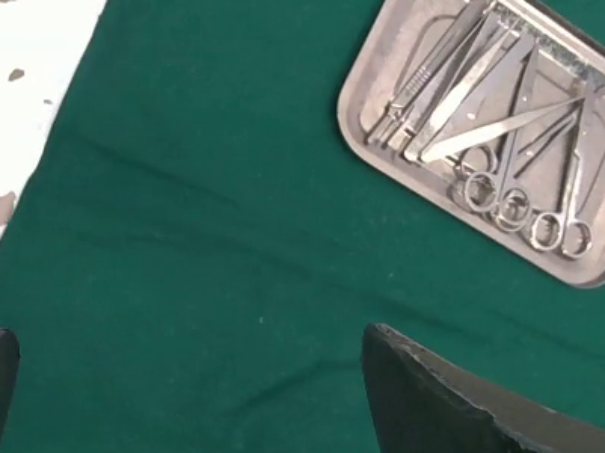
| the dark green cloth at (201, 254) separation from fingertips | 214 millimeters. |
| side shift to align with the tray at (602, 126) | Right: 291 millimeters. |
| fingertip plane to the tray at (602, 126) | 266 millimeters. |
